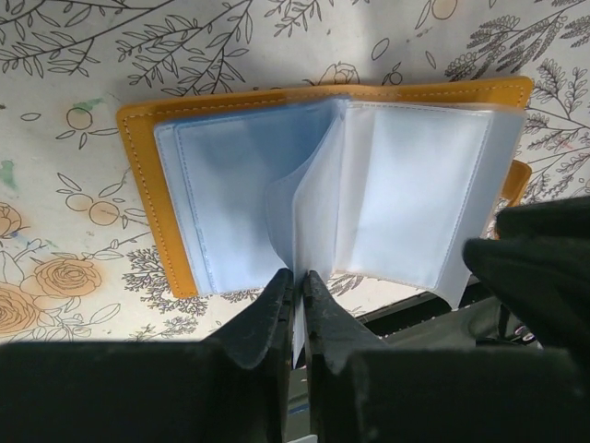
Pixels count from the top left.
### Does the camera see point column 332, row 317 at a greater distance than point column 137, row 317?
No

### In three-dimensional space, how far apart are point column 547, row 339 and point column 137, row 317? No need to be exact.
186 mm

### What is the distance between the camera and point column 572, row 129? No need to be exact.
187 mm

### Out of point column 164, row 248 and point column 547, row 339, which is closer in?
Point column 547, row 339

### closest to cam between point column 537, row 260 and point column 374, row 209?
Point column 537, row 260

